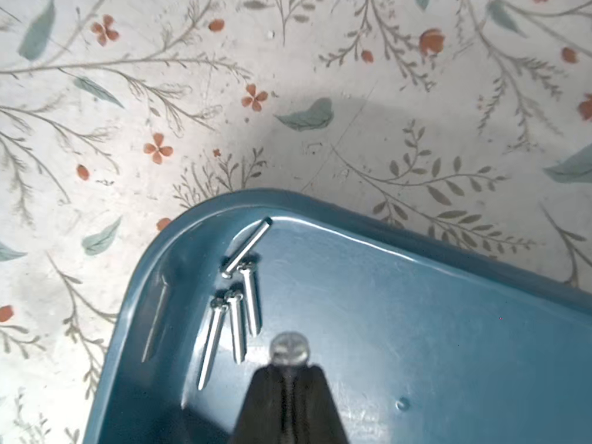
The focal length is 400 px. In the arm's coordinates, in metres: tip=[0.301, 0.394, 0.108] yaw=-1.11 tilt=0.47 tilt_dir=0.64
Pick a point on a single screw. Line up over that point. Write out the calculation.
Single screw: pixel (289, 347)
Spot straight below the gripper: (316, 274)
Error right in the picture ≈ -0.003 m
Error up in the picture ≈ 0.008 m (measured parallel to the ground, though from here the point appears below the landing spot)
Picture right, in the arm's axes = (cos(yaw), sin(yaw)) = (cos(-1.11), sin(-1.11)) = (0.445, -0.896)
Picture up, in the arm's axes = (-sin(yaw), cos(yaw)) = (0.896, 0.445)
Move = error right · picture right + error up · picture up = -0.003 · (0.445, -0.896) + 0.008 · (0.896, 0.445) = (0.006, 0.006) m
New position = tip + move = (0.301, 0.394) + (0.006, 0.006) = (0.307, 0.400) m
Distance to move = √(0.006² + 0.006²) = 0.008 m
Lined up before the move (within 0.02 m)? 0.008 < 0.02, so yes
